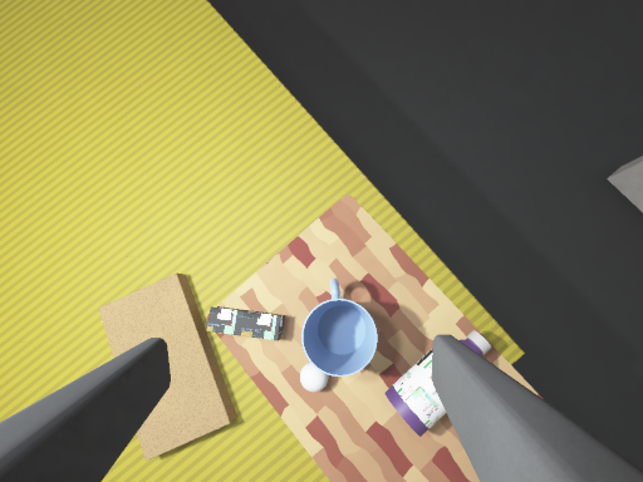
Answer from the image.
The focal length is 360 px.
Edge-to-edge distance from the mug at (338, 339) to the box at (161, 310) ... 14.8cm
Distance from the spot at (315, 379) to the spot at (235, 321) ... 13.8cm
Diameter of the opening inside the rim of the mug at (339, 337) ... 8.6cm
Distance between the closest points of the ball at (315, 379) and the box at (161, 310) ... 10.9cm
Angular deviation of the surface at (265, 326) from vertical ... 90°
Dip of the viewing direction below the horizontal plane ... 79°
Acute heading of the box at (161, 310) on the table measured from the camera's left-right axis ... 66°
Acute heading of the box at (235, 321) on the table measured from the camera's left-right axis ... 7°
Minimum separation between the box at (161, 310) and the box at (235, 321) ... 1.4cm
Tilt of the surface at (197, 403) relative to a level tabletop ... 0°
